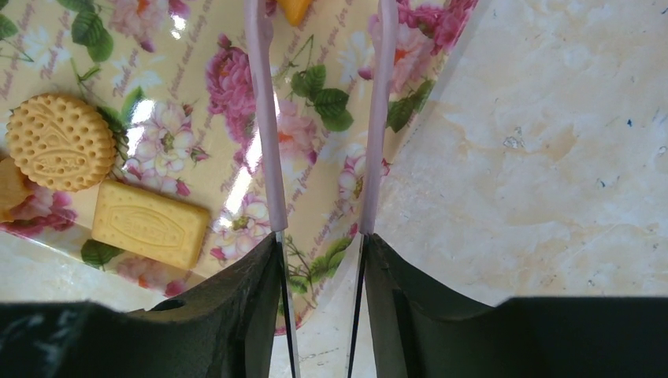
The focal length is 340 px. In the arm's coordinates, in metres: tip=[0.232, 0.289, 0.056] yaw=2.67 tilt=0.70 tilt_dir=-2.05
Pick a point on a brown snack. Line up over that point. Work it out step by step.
Brown snack: pixel (59, 137)
Going straight down, the gripper lands at: (325, 217)
Offset right in the picture ~ -0.128 m
Offset up in the picture ~ 0.041 m
Picture right, in the arm's axes = (cos(yaw), sin(yaw)) = (cos(2.67), sin(2.67)) = (-0.891, 0.454)
Picture up, in the arm's axes = (-sin(yaw), cos(yaw)) = (-0.454, -0.891)
Move = offset right * picture right + offset up * picture up = -0.128 * (-0.891, 0.454) + 0.041 * (-0.454, -0.891) = (0.095, -0.095) m
Goal = tip + move = (0.232, 0.289) + (0.095, -0.095) = (0.327, 0.194) m
Length of the move = sqrt(0.095**2 + (-0.095)**2) = 0.134 m
Lined up to begin with (within 0.02 m)? 0.134 >= 0.02, so no
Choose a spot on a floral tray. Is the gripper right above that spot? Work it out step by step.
Floral tray: pixel (146, 57)
Going straight down, the gripper lands at: (325, 217)
Offset right in the picture ~ -0.087 m
Offset up in the picture ~ 0.080 m
Picture right, in the arm's axes = (cos(yaw), sin(yaw)) = (cos(2.67), sin(2.67)) = (-0.891, 0.454)
Picture up, in the arm's axes = (-sin(yaw), cos(yaw)) = (-0.454, -0.891)
Move = offset right * picture right + offset up * picture up = -0.087 * (-0.891, 0.454) + 0.080 * (-0.454, -0.891) = (0.041, -0.111) m
Goal = tip + move = (0.232, 0.289) + (0.041, -0.111) = (0.273, 0.178) m
Length of the move = sqrt(0.041**2 + (-0.111)**2) = 0.118 m
Lined up (within 0.02 m)? 0.118 >= 0.02, so no
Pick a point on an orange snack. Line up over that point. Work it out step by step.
Orange snack: pixel (293, 15)
Going straight down, the gripper lands at: (325, 217)
Offset right in the picture ~ -0.016 m
Offset up in the picture ~ 0.099 m
Picture right, in the arm's axes = (cos(yaw), sin(yaw)) = (cos(2.67), sin(2.67)) = (-0.891, 0.454)
Picture up, in the arm's axes = (-sin(yaw), cos(yaw)) = (-0.454, -0.891)
Move = offset right * picture right + offset up * picture up = -0.016 * (-0.891, 0.454) + 0.099 * (-0.454, -0.891) = (-0.031, -0.095) m
Goal = tip + move = (0.232, 0.289) + (-0.031, -0.095) = (0.201, 0.194) m
Length of the move = sqrt((-0.031)**2 + (-0.095)**2) = 0.100 m
Lined up to begin with (within 0.02 m)? 0.100 >= 0.02, so no
